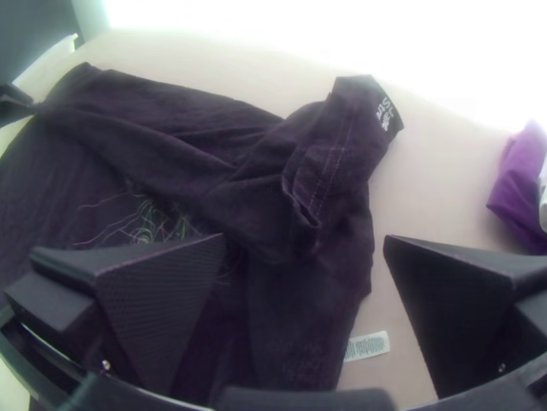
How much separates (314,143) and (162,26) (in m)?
0.521

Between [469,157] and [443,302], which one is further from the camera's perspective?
[469,157]

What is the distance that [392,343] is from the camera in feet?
0.475

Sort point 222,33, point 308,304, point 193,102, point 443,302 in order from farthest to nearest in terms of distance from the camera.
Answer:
point 222,33
point 193,102
point 308,304
point 443,302

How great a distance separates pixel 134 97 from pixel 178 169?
0.557 feet

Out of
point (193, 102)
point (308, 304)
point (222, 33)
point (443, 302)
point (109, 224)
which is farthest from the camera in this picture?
point (222, 33)

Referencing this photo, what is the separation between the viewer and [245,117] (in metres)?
0.238

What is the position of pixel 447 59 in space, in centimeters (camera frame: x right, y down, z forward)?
(30.1, -25.1, 32.8)

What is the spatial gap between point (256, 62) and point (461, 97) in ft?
0.981

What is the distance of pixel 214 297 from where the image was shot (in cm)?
16.6

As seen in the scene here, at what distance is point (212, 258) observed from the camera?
3.87 inches

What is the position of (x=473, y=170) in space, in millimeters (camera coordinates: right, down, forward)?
(206, -31, 210)

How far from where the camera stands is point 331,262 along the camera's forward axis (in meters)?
0.150

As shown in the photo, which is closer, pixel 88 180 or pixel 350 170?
pixel 350 170

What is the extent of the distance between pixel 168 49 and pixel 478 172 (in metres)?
0.490

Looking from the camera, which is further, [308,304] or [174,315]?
[308,304]

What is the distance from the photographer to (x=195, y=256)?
0.280 feet

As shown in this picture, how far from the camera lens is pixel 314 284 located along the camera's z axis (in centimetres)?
14.3

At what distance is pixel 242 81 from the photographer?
296mm

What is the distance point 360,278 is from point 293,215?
2.46 inches

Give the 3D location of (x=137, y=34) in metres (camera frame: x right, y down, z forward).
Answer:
(-0.322, -0.364, 0.435)

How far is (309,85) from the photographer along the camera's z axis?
28.6cm

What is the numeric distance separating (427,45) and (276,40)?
27.6 centimetres
